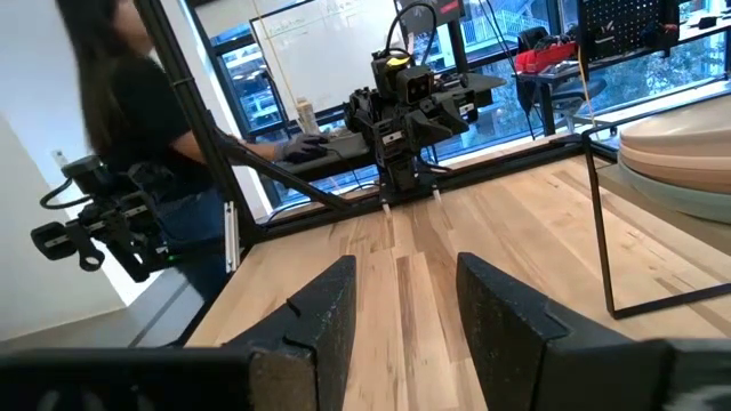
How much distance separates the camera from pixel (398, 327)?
42.8 cm.

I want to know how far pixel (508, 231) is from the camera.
55.1 cm.

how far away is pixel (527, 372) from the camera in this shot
6.7 cm.

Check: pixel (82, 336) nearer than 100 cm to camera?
No.

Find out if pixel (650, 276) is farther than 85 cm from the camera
No.

